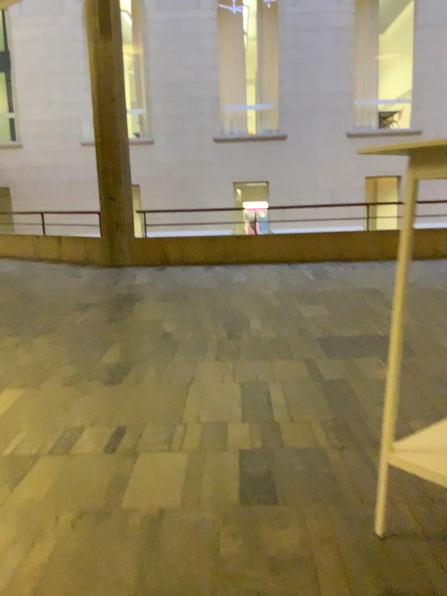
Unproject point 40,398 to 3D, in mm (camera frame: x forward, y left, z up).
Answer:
(3218, 1018, -558)

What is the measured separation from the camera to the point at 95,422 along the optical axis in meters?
2.83

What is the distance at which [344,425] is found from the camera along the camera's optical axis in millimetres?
2690

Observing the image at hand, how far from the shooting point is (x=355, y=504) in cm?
200

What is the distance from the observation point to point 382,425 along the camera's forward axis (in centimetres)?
174

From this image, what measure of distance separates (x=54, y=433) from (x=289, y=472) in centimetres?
115

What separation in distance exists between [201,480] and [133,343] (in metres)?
2.26

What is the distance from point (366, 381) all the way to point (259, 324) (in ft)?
5.41

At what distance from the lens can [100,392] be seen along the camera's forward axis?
10.7 ft

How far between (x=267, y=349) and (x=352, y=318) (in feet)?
3.90

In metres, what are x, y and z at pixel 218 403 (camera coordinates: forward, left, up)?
(3.03, 0.03, -0.55)

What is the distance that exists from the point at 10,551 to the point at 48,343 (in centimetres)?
277

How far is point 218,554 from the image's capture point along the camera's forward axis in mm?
1747

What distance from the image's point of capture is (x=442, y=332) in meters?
4.14

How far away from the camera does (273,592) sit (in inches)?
61.8

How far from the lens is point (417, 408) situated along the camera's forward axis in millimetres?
2892

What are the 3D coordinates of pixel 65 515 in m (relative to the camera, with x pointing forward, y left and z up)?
(1.99, 0.55, -0.75)
